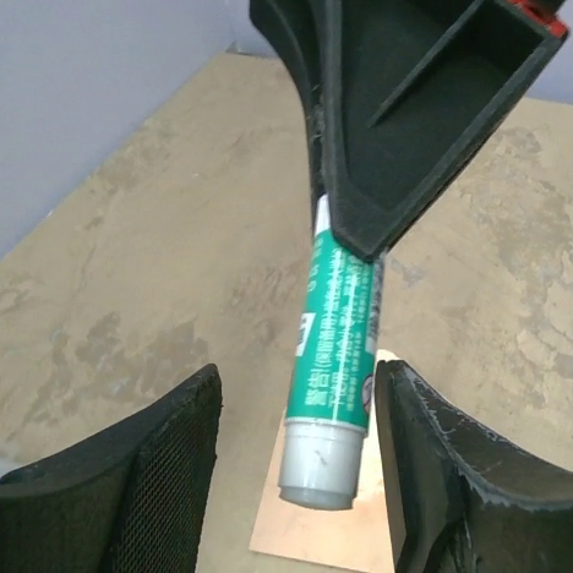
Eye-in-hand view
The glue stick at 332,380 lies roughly 31 millimeters from the fingertips.
